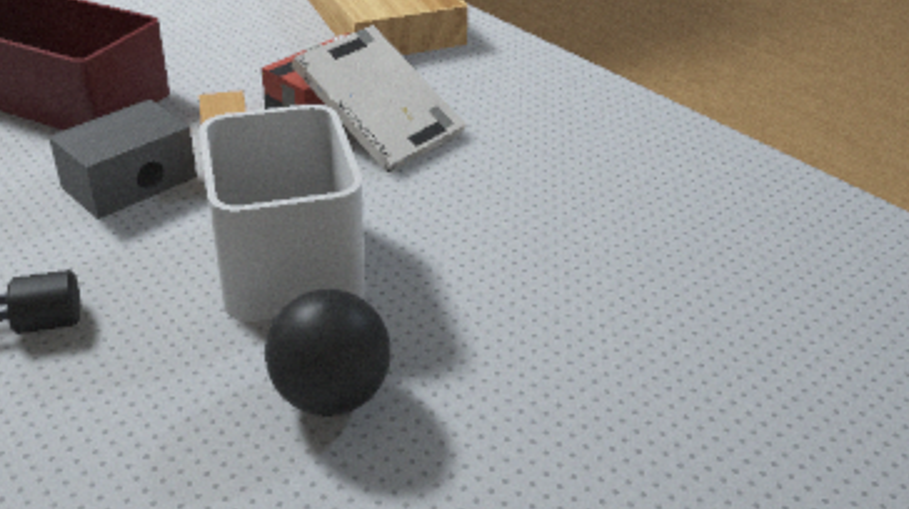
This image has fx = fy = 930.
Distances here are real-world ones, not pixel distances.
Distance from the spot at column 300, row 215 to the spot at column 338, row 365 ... 8.7 centimetres
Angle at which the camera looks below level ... 38 deg
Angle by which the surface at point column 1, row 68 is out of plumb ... 0 deg
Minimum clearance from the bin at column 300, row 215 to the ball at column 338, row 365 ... 3.3 centimetres
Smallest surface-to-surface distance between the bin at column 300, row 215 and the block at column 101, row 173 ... 5.2 centimetres
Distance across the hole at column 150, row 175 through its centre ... 1.9 centimetres
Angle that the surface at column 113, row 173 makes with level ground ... 89 deg
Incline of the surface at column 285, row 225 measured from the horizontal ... 90 deg
